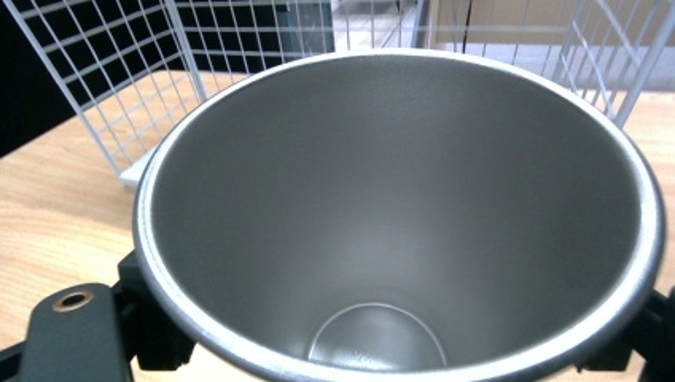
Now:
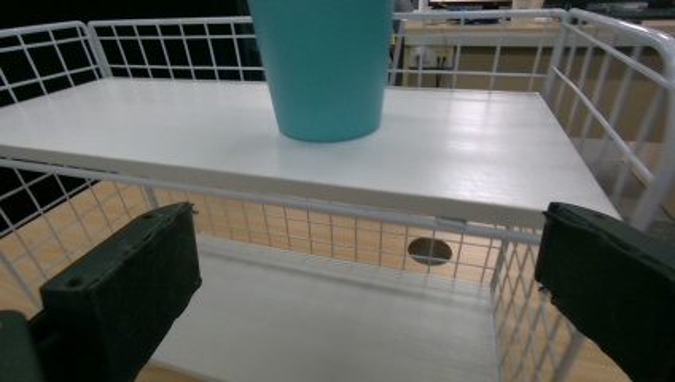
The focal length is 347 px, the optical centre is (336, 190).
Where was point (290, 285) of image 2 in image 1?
hidden
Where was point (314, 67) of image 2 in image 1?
out of view
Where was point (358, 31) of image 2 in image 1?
out of view
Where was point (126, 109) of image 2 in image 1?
out of view
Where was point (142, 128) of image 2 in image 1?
out of view
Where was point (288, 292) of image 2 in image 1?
hidden
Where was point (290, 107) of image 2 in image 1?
out of view
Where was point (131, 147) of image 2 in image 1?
out of view
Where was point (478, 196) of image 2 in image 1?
out of view
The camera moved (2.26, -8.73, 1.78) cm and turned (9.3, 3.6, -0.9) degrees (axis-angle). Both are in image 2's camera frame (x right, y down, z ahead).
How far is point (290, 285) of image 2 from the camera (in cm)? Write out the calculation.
Match in image 1: hidden, so can't triangulate
Estimated depth: about 34.5 cm
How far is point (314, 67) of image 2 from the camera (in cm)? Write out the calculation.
Match in image 1: out of view, so can't triangulate
Estimated depth: about 15.3 cm
